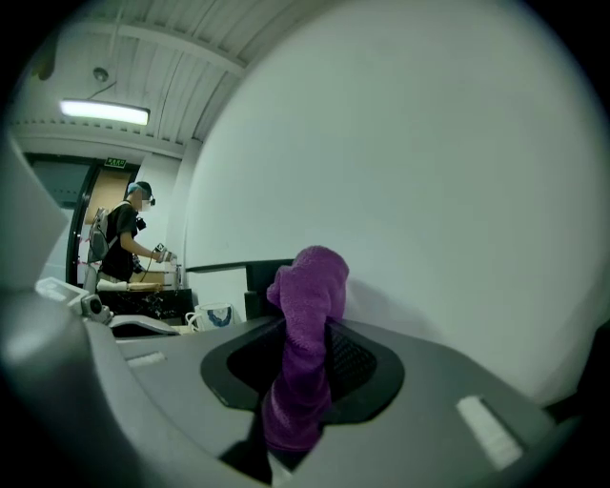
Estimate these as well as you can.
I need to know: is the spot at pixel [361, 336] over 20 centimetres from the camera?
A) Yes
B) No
B)
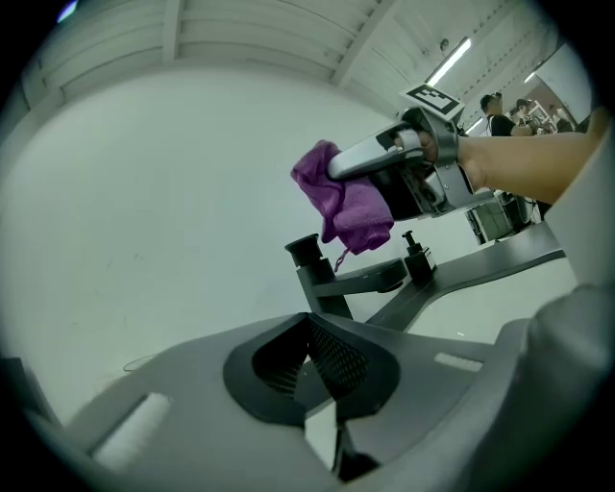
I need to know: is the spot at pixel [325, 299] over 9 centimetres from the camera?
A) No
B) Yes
B)
